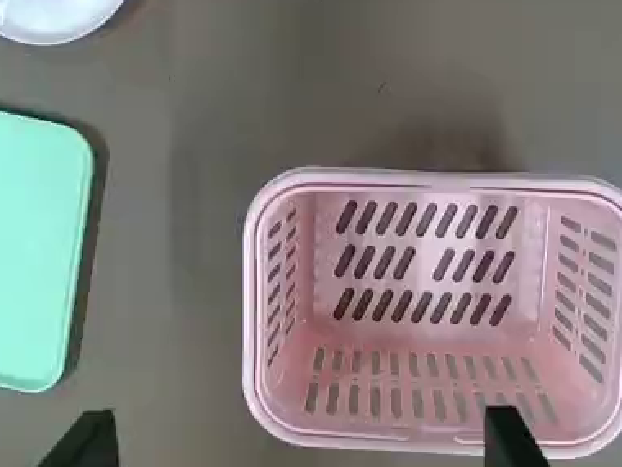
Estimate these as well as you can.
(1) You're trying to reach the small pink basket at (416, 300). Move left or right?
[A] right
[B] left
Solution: A
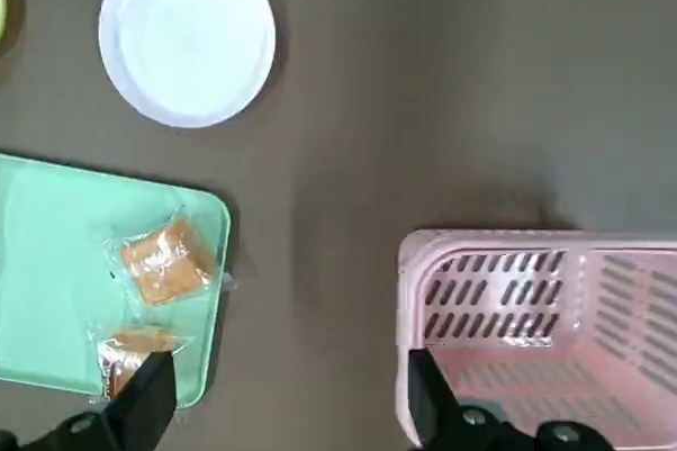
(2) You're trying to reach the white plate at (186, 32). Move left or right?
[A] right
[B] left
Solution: B
